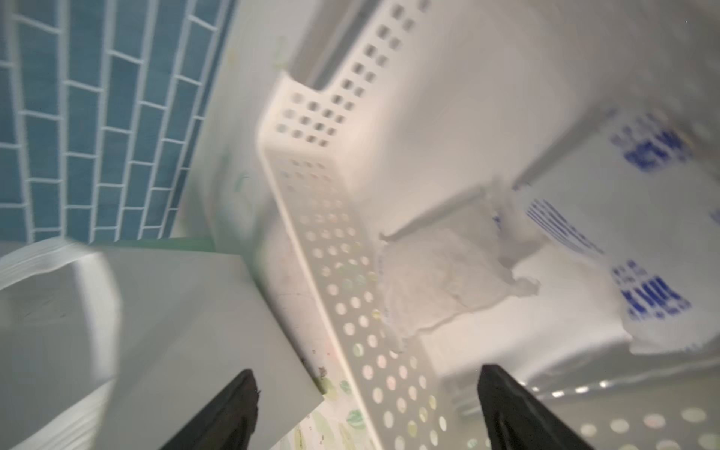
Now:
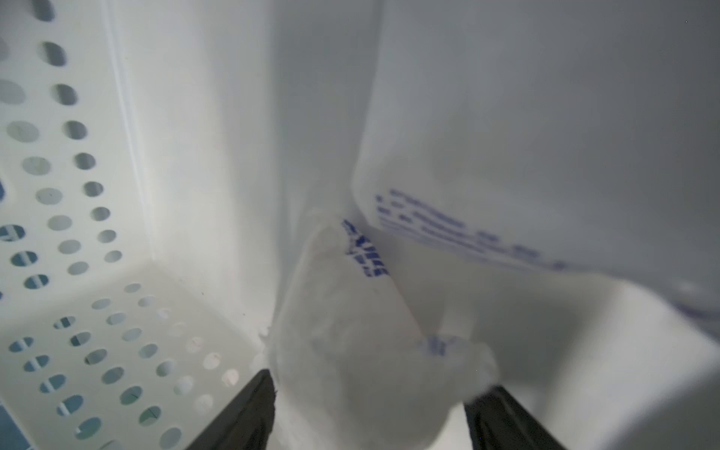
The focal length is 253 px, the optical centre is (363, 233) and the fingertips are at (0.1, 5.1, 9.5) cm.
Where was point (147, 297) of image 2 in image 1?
[327, 177]
